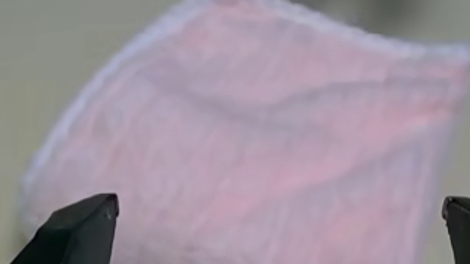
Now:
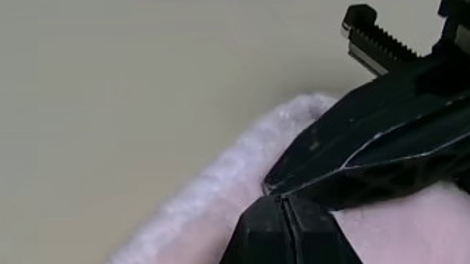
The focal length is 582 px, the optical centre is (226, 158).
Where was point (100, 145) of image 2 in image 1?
[83, 62]
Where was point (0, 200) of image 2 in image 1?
[19, 106]
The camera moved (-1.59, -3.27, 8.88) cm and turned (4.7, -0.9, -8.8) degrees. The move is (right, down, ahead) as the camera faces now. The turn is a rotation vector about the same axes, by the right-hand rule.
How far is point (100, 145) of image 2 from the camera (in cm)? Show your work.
Match in image 1: (83, 62)
Lens distortion: small
Without the rotation = (83, 62) rotated by (-4.7, 0.9, 8.8) degrees = (107, 91)
Shift in y = 91 - 145 = -54 px
Pixels from centre = 91 - 158 = -67 px
Depth = (focal length * move down - pixels from centre * move ahead) / shift = (582 * (-3.27) - (-67) * 8.88) / (-54) = (-1903.14 - (-594.96)) / (-54) = -1308.18 / (-54) = 24.2 cm
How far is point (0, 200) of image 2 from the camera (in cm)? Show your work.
Match in image 1: (19, 106)
Lens distortion: small
Without the rotation = (19, 106) rotated by (-4.7, 0.9, 8.8) degrees = (37, 124)
Shift in y = 124 - 200 = -76 px
Pixels from centre = 124 - 158 = -34 px
Depth = (focal length * move down - pixels from centre * move ahead) / shift = (582 * (-3.27) - (-34) * 8.88) / (-76) = (-1903.14 - (-301.92)) / (-76) = -1601.22 / (-76) = 21.1 cm
